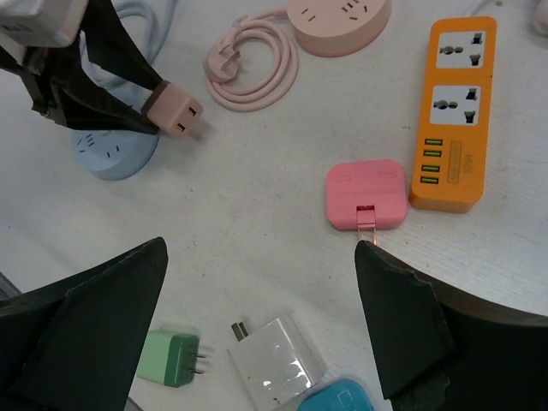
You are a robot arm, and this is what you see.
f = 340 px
Starting above the green plug at (169, 355), does the gripper need to move left in the image to reach the round blue socket at (343, 396)?
=> No
With y pointing up, when moving the mouse from the green plug at (169, 355) to the pink adapter at (366, 197), is the vertical offset negative or positive?
=> Positive
An arm moving in from the image's right side grabs the first object it reaches horizontally. Which is it, the white adapter at (278, 367) or the green plug at (169, 355)?
=> The white adapter
Looking from the camera, on which side of the pink adapter at (366, 197) would you fail to find the white adapter at (278, 367), left or right?
=> Right
